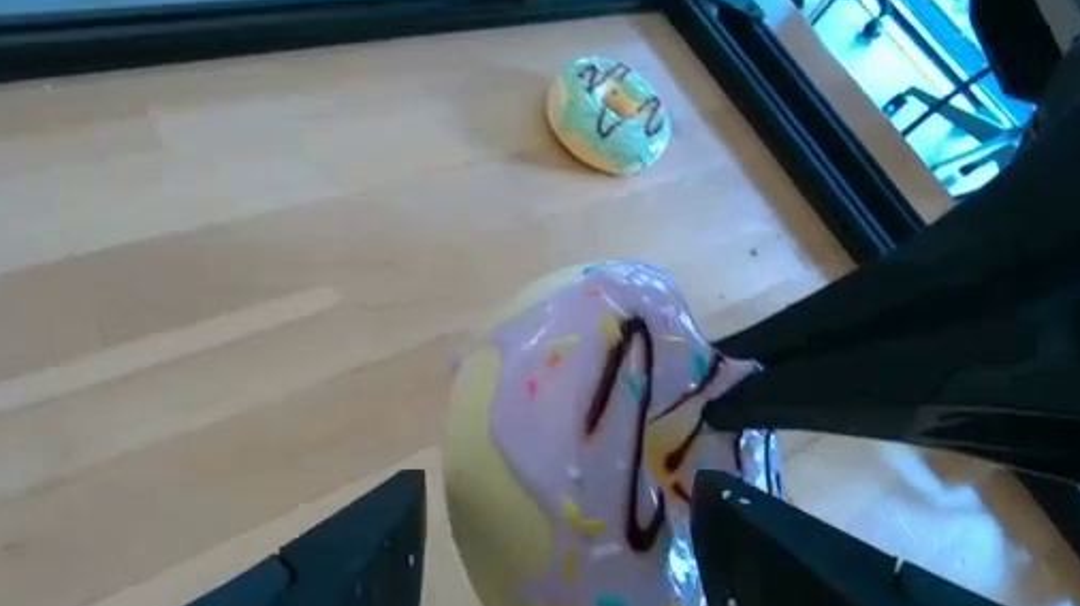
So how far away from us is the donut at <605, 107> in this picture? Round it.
0.43 metres
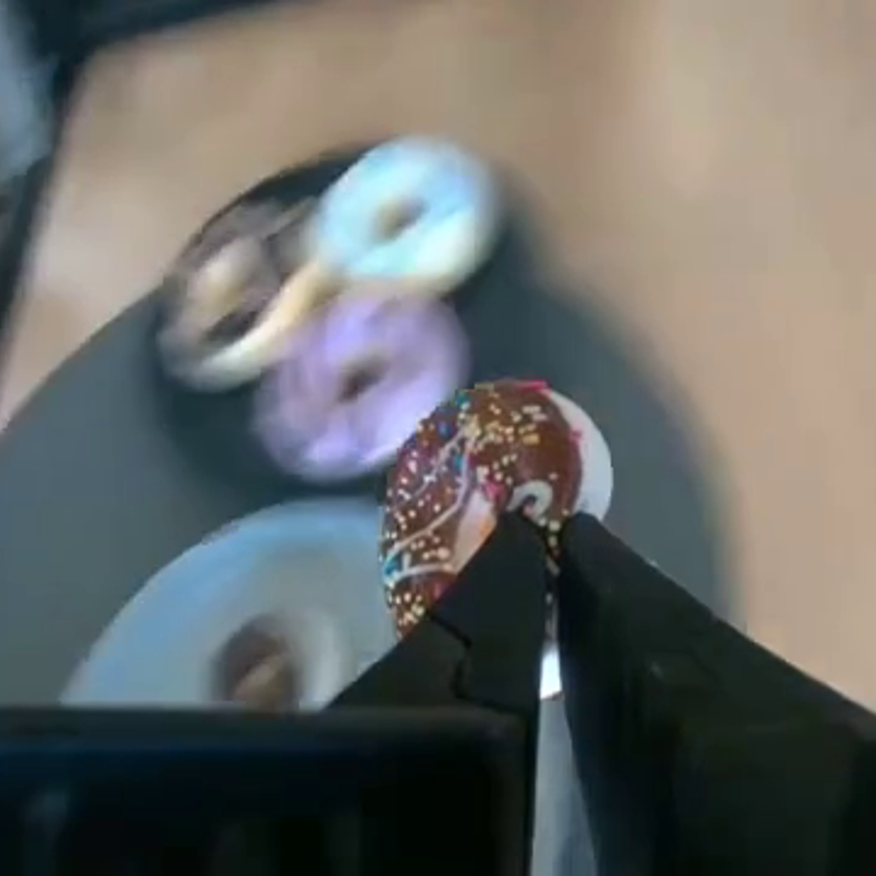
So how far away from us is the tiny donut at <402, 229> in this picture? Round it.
0.35 metres
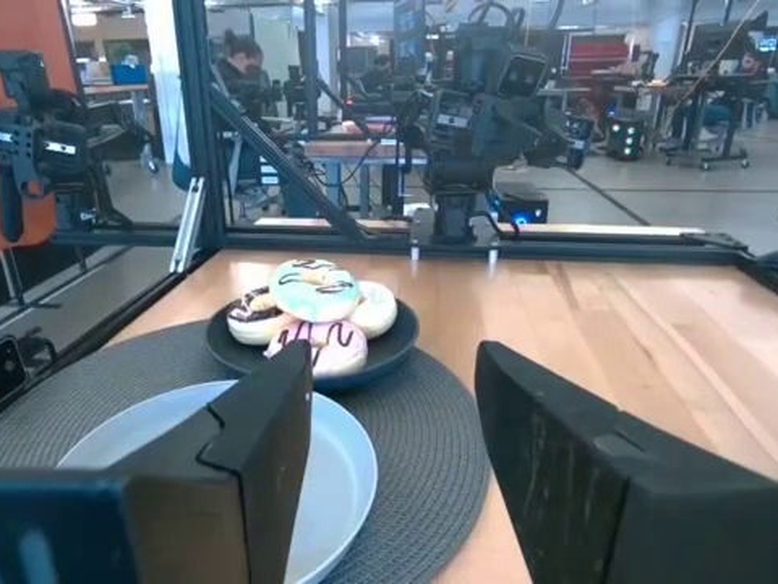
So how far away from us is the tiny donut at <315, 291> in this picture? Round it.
0.47 metres
